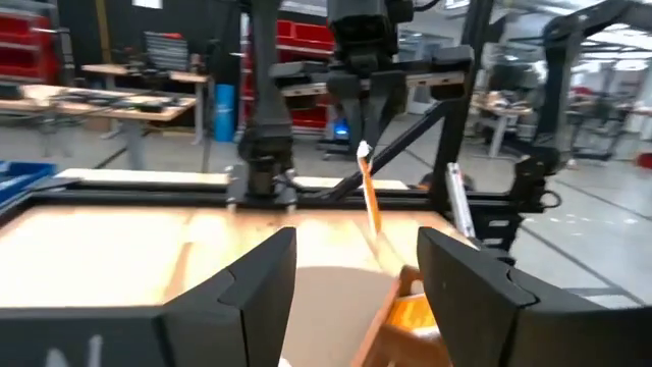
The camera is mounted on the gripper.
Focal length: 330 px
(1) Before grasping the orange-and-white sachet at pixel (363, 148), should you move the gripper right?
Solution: Yes
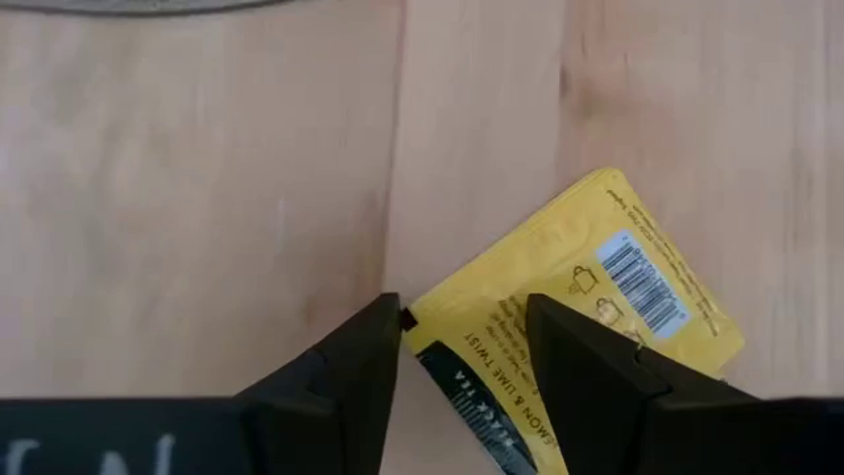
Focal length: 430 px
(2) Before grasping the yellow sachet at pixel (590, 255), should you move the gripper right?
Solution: Yes
